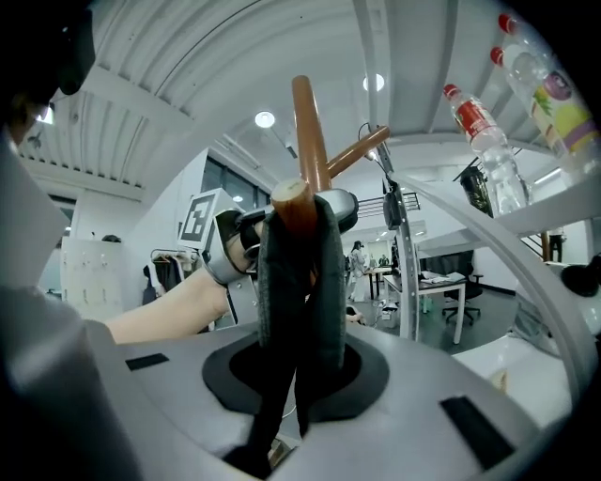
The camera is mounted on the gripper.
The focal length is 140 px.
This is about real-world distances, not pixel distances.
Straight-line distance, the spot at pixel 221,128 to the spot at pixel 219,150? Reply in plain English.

The estimated distance from the spot at pixel 219,150 to the spot at pixel 221,128 is 3.343 metres.

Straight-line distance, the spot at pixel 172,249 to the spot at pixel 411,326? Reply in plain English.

The estimated distance from the spot at pixel 411,326 to the spot at pixel 172,249 is 3.353 metres.

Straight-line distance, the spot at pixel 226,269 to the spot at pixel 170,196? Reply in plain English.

The estimated distance from the spot at pixel 170,196 to the spot at pixel 226,269 is 3.394 metres.

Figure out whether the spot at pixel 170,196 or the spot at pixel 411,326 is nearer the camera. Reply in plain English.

Checking the spot at pixel 411,326 against the spot at pixel 170,196, the one with less depth is the spot at pixel 411,326.

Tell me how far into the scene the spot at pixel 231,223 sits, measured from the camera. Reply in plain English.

From the viewpoint of this photo, the spot at pixel 231,223 is 0.127 metres away.

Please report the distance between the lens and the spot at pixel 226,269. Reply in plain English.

Along the camera's viewing axis, the spot at pixel 226,269 is 0.120 metres out.

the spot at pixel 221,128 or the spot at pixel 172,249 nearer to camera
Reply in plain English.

In this photo, of the spot at pixel 221,128 and the spot at pixel 172,249, the one closer to the camera is the spot at pixel 221,128.

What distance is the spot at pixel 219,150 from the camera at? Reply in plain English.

The spot at pixel 219,150 has a depth from the camera of 3.388 metres.

